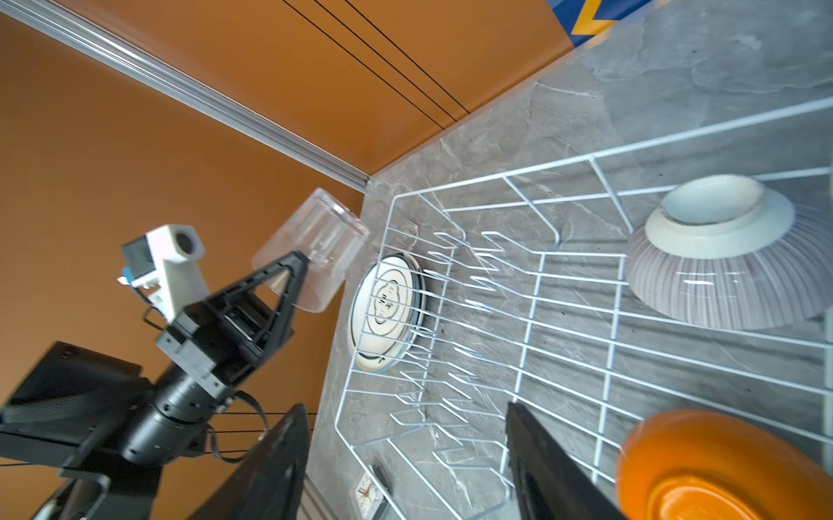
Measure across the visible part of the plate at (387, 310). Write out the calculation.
Actual size ~ 19.4 cm
Edges: (379, 370), (392, 254)
Apparent size = sqrt((392 - 379)**2 + (370 - 254)**2) = 117 px
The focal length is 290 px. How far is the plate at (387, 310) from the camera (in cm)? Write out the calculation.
Distance from the camera = focal length * actual size / apparent size = 290 * 19.4 / 117 = 48.1 cm
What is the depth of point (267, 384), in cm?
70.4
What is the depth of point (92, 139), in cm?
56.1
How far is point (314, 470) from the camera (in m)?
0.64
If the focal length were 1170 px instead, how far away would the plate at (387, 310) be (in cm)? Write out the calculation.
Distance from the camera = focal length * actual size / apparent size = 1170 * 19.4 / 117 = 194.0 cm
